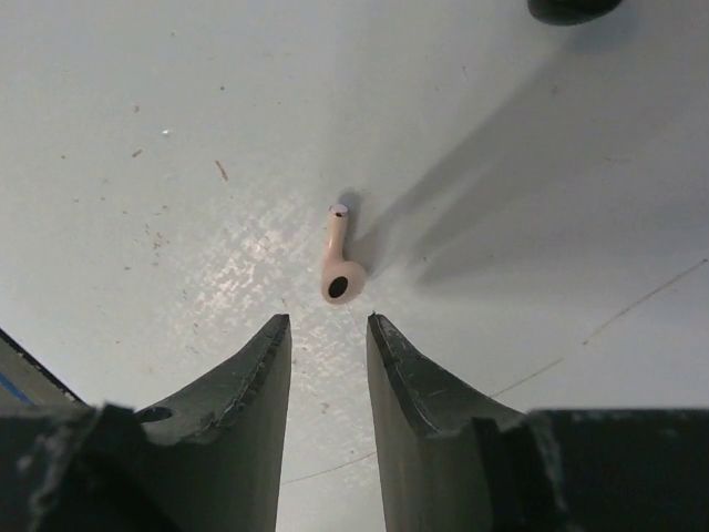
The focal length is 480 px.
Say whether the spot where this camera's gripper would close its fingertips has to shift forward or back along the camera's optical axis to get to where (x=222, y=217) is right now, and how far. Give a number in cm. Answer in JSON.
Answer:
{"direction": "forward", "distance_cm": 2.0}

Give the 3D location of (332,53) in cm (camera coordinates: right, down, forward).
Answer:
(-0.6, -5.5, 12.3)

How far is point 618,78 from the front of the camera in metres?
0.103

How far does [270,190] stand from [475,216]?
0.214 feet

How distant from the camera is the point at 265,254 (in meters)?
0.171

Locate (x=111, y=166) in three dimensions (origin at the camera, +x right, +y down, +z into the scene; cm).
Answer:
(-9.3, -3.8, 17.8)

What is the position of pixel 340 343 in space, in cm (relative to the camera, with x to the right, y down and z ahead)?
(-0.5, 2.9, 18.0)

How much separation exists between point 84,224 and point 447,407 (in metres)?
0.189

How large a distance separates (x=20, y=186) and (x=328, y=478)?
0.201 metres

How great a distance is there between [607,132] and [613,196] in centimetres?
1.6

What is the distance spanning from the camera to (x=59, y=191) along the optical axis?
0.199 meters

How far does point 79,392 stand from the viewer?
0.307 metres

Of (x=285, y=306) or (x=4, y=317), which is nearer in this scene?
(x=285, y=306)

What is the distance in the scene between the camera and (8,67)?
0.560 feet

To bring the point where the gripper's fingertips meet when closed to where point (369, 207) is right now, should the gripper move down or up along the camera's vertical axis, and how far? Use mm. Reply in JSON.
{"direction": "up", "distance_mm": 35}

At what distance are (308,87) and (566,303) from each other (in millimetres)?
93

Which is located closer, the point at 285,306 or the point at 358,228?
the point at 358,228

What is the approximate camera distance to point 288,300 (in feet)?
0.589

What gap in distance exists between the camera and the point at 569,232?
124 mm

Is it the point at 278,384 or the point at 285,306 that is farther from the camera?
the point at 285,306

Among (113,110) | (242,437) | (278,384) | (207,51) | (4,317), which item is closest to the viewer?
(242,437)

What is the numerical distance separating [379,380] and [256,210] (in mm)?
79

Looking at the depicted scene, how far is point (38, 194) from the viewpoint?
20.6cm

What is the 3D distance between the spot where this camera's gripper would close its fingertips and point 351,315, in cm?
2.2

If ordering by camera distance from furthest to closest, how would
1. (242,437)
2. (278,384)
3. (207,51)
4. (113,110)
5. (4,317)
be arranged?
(4,317)
(113,110)
(207,51)
(278,384)
(242,437)

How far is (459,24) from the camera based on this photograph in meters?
0.108

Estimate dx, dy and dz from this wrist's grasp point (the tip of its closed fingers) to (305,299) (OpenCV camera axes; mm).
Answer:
(-10, -5, 26)
